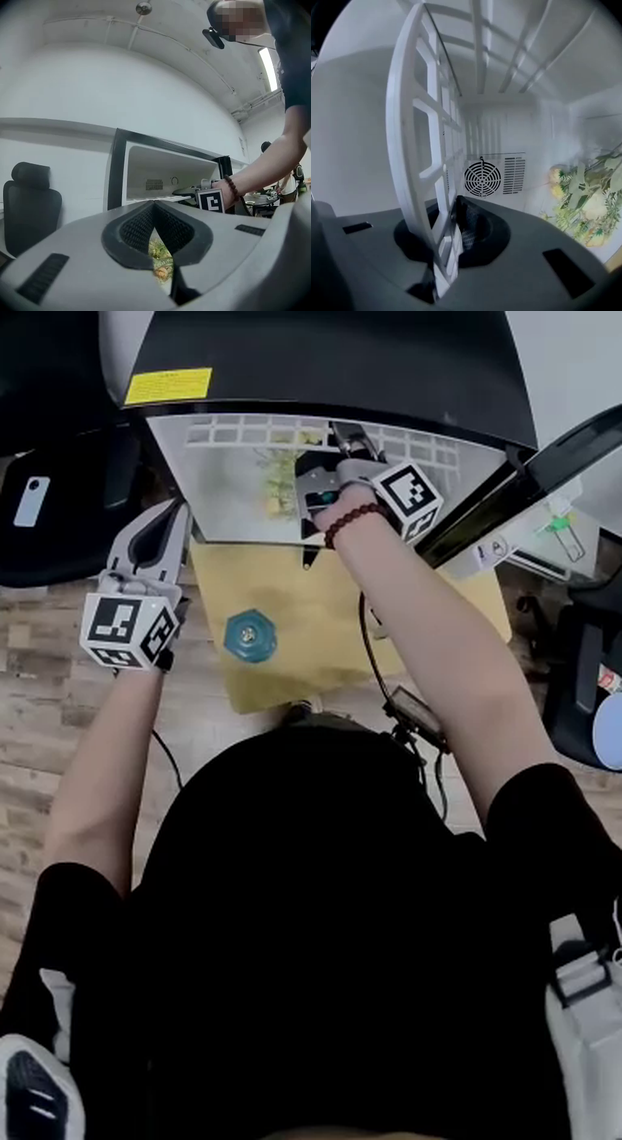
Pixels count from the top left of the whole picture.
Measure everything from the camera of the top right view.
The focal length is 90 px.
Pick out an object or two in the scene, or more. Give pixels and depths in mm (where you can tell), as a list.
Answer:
- white grid shelf (419, 144)
- fan vent (482, 176): 202 mm

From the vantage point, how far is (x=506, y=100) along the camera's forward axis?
164 mm

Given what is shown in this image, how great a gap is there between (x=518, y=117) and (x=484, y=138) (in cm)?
8.8

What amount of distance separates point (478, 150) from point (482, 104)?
0.314 ft

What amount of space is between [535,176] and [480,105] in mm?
210

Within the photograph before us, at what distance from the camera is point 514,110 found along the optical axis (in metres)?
0.17

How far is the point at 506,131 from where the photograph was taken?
0.18 metres

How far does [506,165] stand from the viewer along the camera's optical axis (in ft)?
0.64

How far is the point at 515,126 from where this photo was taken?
0.18 metres

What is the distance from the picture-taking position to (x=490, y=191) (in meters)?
0.21

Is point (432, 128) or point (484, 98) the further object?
point (484, 98)

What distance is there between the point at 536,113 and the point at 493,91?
0.11 m

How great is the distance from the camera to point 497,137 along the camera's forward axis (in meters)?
0.19

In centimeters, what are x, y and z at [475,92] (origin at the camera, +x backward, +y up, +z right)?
(-14.7, 11.4, 1.8)

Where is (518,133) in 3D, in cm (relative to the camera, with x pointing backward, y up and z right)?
(-18.3, 4.6, 11.3)

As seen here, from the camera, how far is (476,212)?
0.07 m

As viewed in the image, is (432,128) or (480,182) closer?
(432,128)

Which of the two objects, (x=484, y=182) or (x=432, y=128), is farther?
(x=484, y=182)
